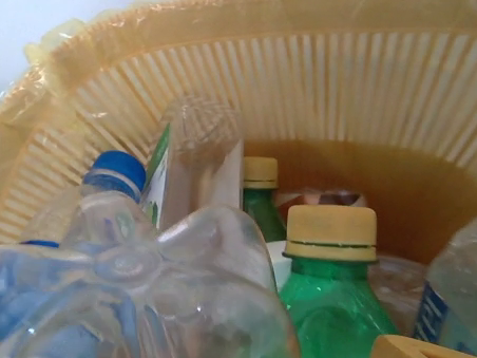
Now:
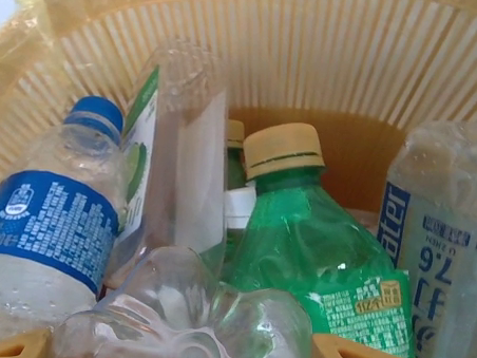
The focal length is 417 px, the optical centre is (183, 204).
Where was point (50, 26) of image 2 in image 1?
[60, 83]
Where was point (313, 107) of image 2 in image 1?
[358, 140]
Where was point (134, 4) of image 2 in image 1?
[150, 50]
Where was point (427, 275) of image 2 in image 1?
out of view
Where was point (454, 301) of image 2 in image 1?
out of view
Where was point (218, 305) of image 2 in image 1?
out of view
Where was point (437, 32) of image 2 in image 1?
out of view
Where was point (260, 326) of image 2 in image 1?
out of view
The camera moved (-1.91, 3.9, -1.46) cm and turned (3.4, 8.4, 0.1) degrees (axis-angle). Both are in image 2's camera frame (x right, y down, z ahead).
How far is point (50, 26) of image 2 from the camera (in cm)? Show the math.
In image 1: (60, 83)
Lens distortion: small
Without the rotation = (60, 83) rotated by (-3.4, -8.4, -0.1) degrees = (-8, 104)
Parallax in y = 104 - 26 = 78 px
Pixels from centre = 104 - 204 = -100 px
Depth = (focal length · move down - pixels from centre · move ahead) / parallax = (417 · 3.9 - (-100) · (-1.46)) / 78 = (1626.3 - 146) / 78 = 1480.3 / 78 = 19.0 cm
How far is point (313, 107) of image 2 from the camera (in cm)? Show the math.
In image 1: (358, 140)
Lens distortion: small
Without the rotation = (358, 140) rotated by (-3.4, -8.4, -0.1) degrees = (289, 167)
Parallax in y = 167 - 107 = 60 px
Pixels from centre = 167 - 204 = -37 px
Depth = (focal length · move down - pixels from centre · move ahead) / parallax = (417 · 3.9 - (-37) · (-1.46)) / 60 = (1626.3 - 54.02) / 60 = 1572.28 / 60 = 26.2 cm
